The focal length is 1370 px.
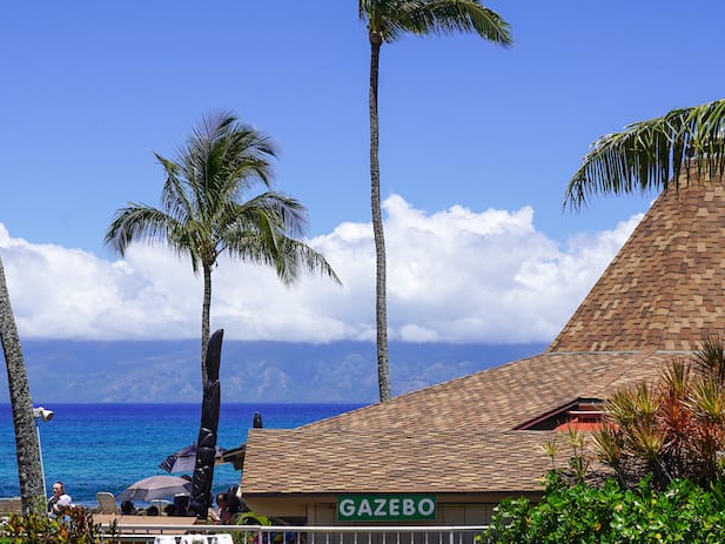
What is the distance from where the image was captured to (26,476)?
14.6 metres

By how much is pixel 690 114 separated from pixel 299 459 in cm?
746

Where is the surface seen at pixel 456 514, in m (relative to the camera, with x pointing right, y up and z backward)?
(1.23, -3.17, -17.74)

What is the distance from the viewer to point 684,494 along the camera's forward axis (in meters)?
14.1

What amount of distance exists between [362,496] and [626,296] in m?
10.4

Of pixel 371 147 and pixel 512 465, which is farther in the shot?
pixel 371 147

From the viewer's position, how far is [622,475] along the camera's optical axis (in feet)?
50.1

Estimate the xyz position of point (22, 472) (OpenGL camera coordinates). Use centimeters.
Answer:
(-363, -215, -1464)

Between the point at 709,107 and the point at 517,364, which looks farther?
the point at 517,364

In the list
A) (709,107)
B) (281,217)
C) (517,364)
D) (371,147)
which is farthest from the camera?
(281,217)

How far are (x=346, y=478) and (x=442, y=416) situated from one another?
5689 mm

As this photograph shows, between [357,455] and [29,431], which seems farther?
[357,455]

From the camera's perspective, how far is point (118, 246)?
39.0 metres

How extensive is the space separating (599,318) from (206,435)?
789 centimetres

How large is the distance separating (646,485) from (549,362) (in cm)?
1137

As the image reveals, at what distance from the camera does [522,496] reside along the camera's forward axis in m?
17.4

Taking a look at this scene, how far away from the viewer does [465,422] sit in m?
22.6

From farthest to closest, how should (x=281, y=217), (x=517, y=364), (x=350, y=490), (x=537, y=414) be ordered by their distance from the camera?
(x=281, y=217)
(x=517, y=364)
(x=537, y=414)
(x=350, y=490)

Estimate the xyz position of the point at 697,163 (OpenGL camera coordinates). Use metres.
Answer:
(3.68, 1.18, -14.97)

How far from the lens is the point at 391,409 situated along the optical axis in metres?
24.5

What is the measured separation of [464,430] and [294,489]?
4156mm

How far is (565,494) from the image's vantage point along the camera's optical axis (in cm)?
1467

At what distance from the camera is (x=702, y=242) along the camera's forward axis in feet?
86.5
